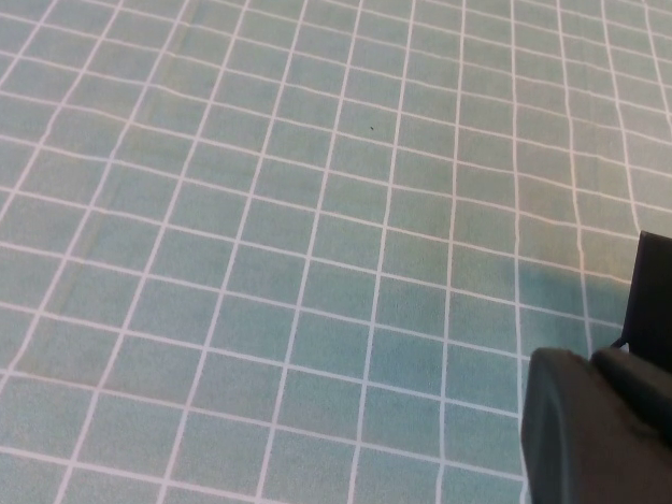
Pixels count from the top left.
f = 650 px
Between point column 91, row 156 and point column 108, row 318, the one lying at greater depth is point column 91, row 156.
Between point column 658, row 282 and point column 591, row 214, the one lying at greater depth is point column 591, row 214.
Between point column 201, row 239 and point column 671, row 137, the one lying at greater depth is point column 671, row 137.
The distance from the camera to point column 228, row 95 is 0.516 metres.
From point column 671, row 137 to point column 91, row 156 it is 0.477 metres.
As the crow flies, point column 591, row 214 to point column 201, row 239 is 0.295 metres.
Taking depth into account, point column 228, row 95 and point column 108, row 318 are 0.215 metres apart.
